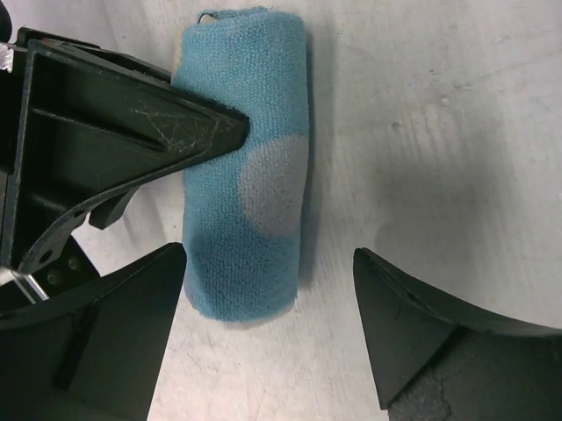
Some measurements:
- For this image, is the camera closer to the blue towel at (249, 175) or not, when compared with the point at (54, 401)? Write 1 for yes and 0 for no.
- 0
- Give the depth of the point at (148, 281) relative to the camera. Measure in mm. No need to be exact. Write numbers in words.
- one hundred twelve millimetres
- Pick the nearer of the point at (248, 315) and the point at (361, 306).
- the point at (361, 306)
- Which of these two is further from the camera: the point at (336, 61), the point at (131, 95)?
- the point at (336, 61)
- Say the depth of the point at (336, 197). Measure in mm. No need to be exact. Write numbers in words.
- one hundred seventy-one millimetres
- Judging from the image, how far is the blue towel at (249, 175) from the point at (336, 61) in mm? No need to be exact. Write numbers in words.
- sixty-seven millimetres
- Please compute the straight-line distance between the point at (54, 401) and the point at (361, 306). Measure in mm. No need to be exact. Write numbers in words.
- one hundred three millimetres
